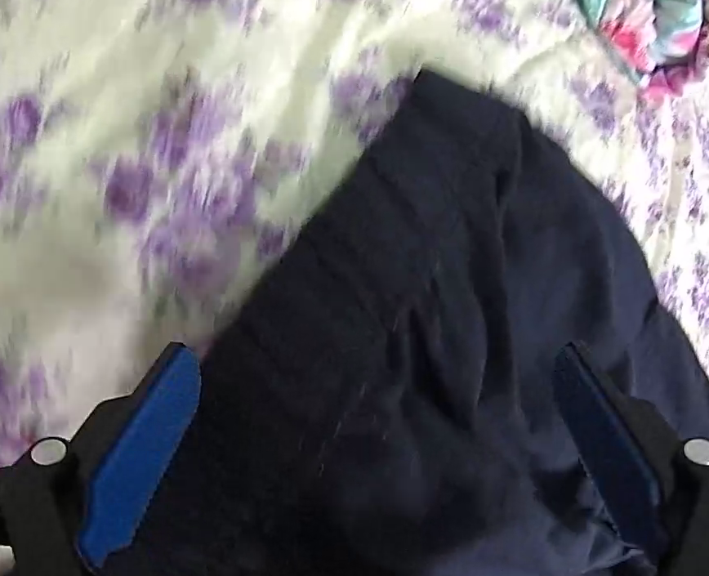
est. distance the spot at [42, 304] to the spot at [441, 533] (meters)	0.134
estimated depth of the spot at [626, 211] (meters)	0.275
shallower of the spot at [666, 452] and the spot at [171, 506]	spot at [666, 452]
distance camera to the spot at [144, 20] (meters)	0.142
the spot at [276, 426] distance from the spot at [171, 506] (meters)	0.039
camera-to-spot at [42, 304] distance (meters)	0.124
